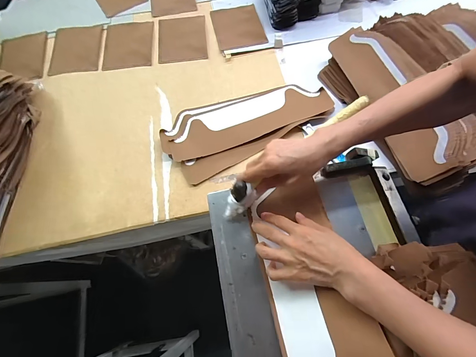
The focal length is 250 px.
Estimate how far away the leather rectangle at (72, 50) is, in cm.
75.9
